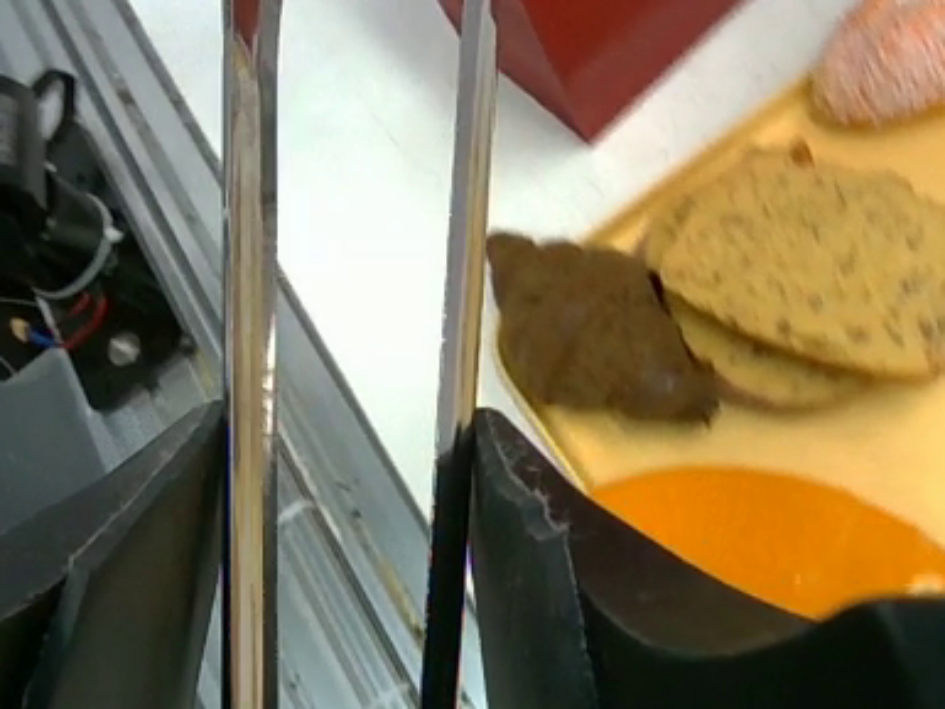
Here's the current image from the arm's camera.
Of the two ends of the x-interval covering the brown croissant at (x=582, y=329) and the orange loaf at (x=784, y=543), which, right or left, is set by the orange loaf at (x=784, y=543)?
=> right
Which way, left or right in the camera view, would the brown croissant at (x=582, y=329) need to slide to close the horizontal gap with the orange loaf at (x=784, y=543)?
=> right
